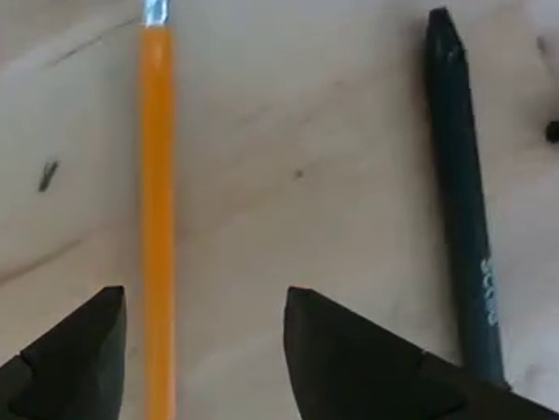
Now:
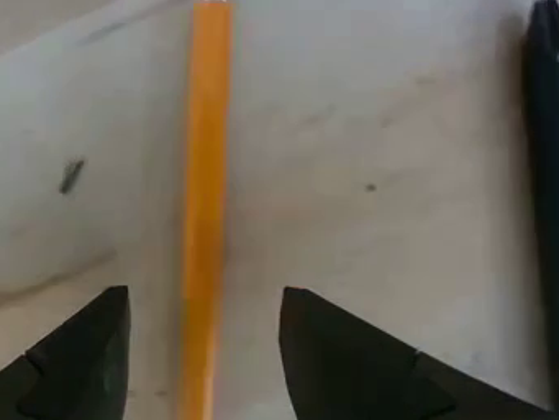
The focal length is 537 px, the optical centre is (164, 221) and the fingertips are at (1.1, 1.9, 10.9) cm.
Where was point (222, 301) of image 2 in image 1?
[178, 272]
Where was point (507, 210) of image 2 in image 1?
[415, 188]
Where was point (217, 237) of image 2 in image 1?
[172, 220]
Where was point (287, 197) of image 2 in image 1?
[230, 185]
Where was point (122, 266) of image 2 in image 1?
[95, 246]
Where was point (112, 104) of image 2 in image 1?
[77, 114]
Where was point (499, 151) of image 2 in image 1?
[406, 139]
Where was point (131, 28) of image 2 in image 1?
[89, 51]
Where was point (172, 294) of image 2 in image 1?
[137, 269]
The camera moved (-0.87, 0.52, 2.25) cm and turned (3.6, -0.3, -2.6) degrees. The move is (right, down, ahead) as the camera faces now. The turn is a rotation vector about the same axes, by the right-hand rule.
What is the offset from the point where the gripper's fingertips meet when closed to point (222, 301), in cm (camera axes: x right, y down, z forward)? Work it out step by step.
In image 1: (178, 272)
Lens distortion: small
With the camera's turn undone = (178, 272) rotated by (-3.6, 0.3, 2.6) degrees = (178, 307)
Shift in x = 178 - 222 = -44 px
Pixels from centre = 178 - 164 = 14 px
Depth = (focal length · move right - pixels from centre · move ahead) / shift = (537 · (-0.87) - 14 · 2.25) / (-44) = (-467.19 - 31.5) / (-44) = -498.69 / (-44) = 11.3 cm
Right of the camera = (x - centre x) · depth / focal length = (222 - 164) · 11.3 / 537 = 1.2 cm
Down from the camera = (y - centre y) · depth / focal length = (301 - 221) · 11.3 / 537 = 1.7 cm
From the fingertips = (right, down, depth) - fingertips = (1.2, 1.7, 11.3) - (1.1, 1.9, 10.9) = (0.1, -0.2, 0.4) cm
Between the fingers? yes
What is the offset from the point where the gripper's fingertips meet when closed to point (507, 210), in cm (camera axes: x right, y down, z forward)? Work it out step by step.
In image 1: (415, 188)
Lens distortion: small
With the camera's turn undone = (415, 188) rotated by (-3.6, 0.3, 2.6) degrees = (419, 233)
Shift in x = 419 - 507 = -88 px
Pixels from centre = 419 - 164 = 255 px
Depth = (focal length · move right - pixels from centre · move ahead) / shift = (537 · (-0.87) - 255 · 2.25) / (-88) = (-467.19 - 573.75) / (-88) = -1040.94 / (-88) = 11.8 cm
Right of the camera = (x - centre x) · depth / focal length = (507 - 164) · 11.8 / 537 = 7.5 cm
Down from the camera = (y - centre y) · depth / focal length = (210 - 221) · 11.8 / 537 = -0.2 cm
From the fingertips = (right, down, depth) - fingertips = (7.5, -0.2, 11.8) - (1.1, 1.9, 10.9) = (6.4, -2.1, 0.9) cm
Between the fingers? no
